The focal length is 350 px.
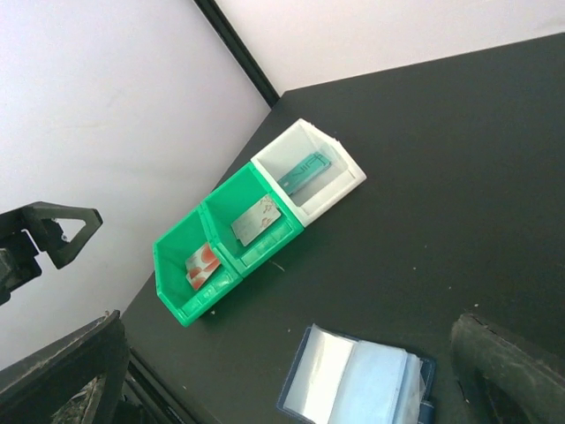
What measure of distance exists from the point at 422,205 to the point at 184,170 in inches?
22.66

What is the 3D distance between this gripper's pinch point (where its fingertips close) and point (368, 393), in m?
0.291

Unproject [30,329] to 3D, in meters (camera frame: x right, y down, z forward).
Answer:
(-0.478, 0.224, 0.656)

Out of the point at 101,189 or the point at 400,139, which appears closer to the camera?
the point at 400,139

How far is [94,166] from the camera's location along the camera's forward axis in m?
0.703

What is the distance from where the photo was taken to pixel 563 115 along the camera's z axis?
0.425 m

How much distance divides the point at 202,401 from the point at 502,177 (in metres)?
0.482

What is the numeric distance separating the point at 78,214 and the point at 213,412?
304 millimetres

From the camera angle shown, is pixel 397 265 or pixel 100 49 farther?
pixel 100 49

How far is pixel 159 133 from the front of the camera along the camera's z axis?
78.8 cm

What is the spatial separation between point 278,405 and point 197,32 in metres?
0.813

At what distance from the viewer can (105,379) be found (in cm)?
8.5

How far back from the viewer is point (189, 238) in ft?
2.151

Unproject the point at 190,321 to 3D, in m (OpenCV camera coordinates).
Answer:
(-0.136, 0.167, 0.528)

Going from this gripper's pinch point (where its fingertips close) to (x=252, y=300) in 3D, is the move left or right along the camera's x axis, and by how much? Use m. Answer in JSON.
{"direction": "left", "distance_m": 0.042}

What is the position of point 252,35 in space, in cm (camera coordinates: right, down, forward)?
(-6.5, -44.3, 85.8)

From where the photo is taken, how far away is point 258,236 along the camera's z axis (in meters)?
0.605

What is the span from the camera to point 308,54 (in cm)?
81.5

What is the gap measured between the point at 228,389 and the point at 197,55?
0.737 m

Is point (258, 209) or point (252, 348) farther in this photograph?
point (258, 209)

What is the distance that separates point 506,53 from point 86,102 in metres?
0.763

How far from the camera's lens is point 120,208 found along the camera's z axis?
2.446 ft

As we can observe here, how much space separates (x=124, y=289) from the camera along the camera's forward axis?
0.770 metres

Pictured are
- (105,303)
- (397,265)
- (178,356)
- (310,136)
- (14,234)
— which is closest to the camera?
(14,234)

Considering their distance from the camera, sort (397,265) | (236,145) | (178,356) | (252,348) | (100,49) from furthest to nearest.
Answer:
(236,145), (100,49), (178,356), (252,348), (397,265)

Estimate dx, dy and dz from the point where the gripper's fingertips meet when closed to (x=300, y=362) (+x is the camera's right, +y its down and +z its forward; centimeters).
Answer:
(2.2, 14.0, 30.3)

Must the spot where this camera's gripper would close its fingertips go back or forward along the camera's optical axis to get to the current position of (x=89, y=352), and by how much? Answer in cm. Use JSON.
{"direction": "back", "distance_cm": 1.8}
